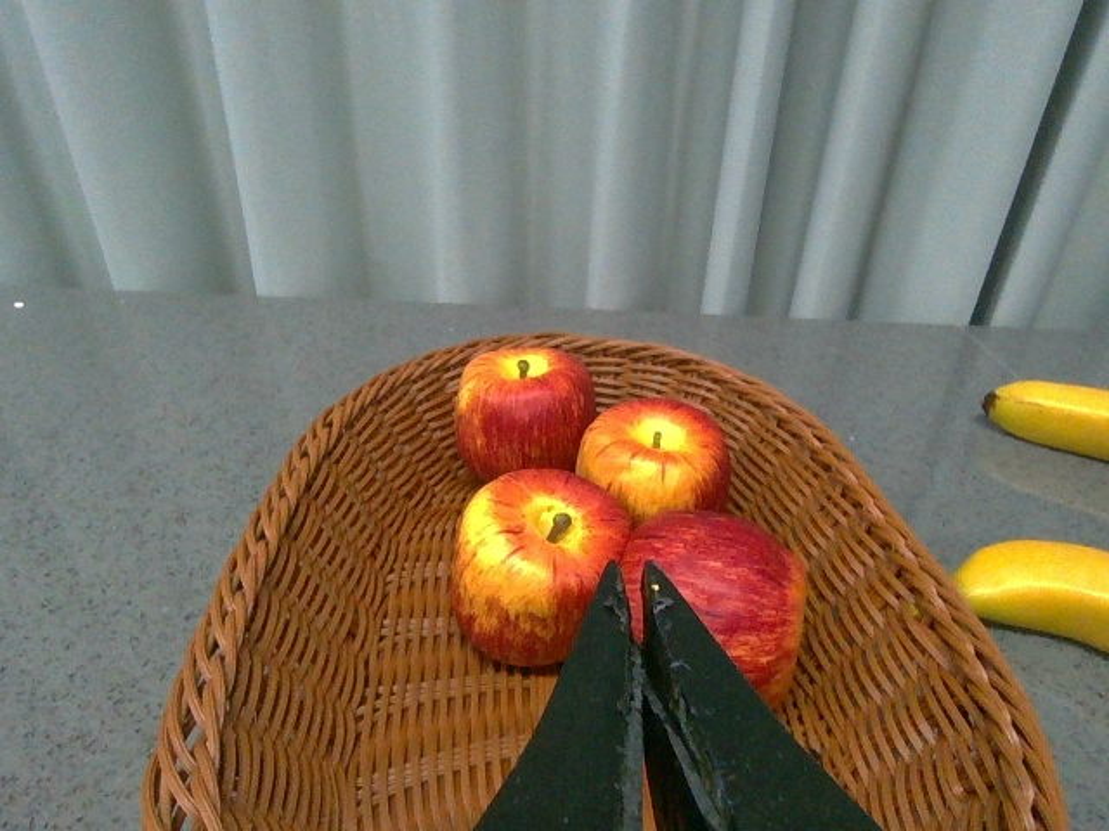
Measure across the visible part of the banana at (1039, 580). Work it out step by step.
True size ≈ 3.9 cm
Opposite edges: (1027, 626), (1050, 541)
Size in the image = √((1050 − 1027)² + (626 − 541)²) = 88 px
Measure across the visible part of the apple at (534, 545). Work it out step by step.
True size ≈ 7.2 cm
Opposite edges: (479, 649), (572, 475)
Size in the image = √((572 − 479)² + (649 − 475)²) = 197 px
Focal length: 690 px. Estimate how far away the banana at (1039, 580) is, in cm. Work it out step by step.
Depth = focal length × true size / size in the image = 690 × 3.9 / 88 = 30.6 cm
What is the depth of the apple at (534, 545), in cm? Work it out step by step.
Depth = focal length × true size / size in the image = 690 × 7.2 / 197 = 25.2 cm
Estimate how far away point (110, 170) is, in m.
0.57
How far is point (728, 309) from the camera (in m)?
0.62
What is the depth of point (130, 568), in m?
0.32
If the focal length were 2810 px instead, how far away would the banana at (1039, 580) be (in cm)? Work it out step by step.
Depth = focal length × true size / size in the image = 2810 × 3.9 / 88 = 124.5 cm
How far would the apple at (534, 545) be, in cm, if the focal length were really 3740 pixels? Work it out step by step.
Depth = focal length × true size / size in the image = 3740 × 7.2 / 197 = 136.7 cm
